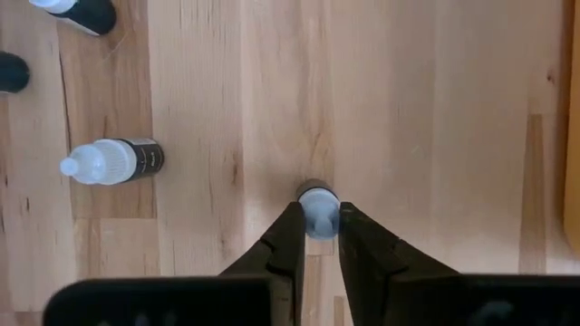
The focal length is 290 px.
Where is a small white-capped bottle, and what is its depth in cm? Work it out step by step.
Position in the image: (111, 161)
Endpoints: (110, 140), (113, 184)
Span in pixels = sqrt((113 - 110)^2 + (184 - 140)^2) = 44 px
Physical span ≈ 1.7 cm
Depth = focal length * physical span / span in pixels = 290 * 1.7 / 44 = 11.2 cm
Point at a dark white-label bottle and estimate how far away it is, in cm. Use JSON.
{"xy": [89, 14], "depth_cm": 12.3}
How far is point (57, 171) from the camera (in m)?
0.144
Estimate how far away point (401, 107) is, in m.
0.137
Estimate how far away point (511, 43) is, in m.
0.133
